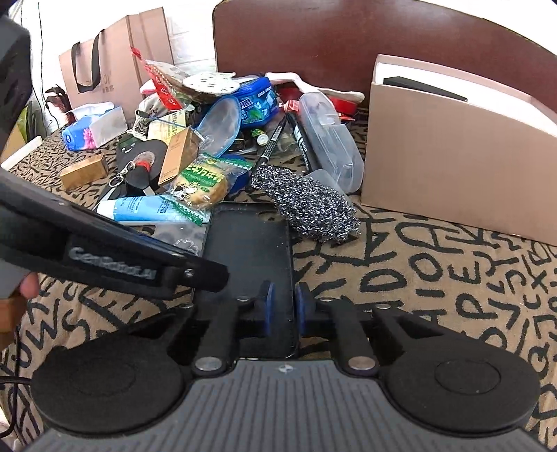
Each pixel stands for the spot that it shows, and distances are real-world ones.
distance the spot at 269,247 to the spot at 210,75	12.3 inches
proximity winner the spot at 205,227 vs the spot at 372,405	The spot at 372,405
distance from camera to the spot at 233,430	1.4 inches
